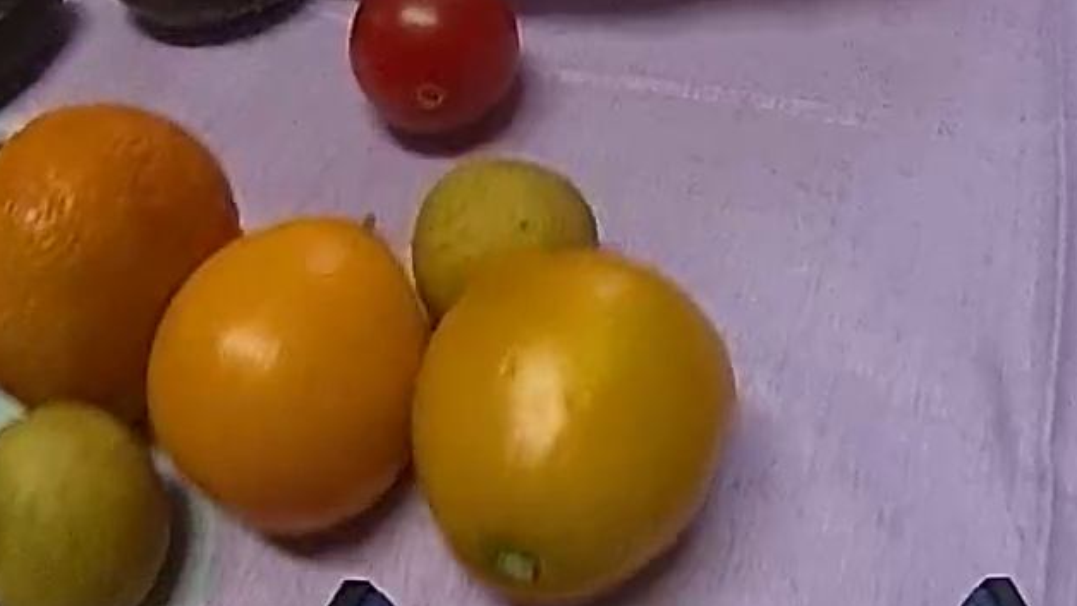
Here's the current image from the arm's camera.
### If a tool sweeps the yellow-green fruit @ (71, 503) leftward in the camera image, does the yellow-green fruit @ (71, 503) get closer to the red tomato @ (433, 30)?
no

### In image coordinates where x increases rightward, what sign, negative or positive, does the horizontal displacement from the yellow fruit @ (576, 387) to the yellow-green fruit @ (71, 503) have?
negative

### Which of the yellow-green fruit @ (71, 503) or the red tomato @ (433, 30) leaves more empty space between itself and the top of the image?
the yellow-green fruit

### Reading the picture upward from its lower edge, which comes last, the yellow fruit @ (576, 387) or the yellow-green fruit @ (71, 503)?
the yellow fruit

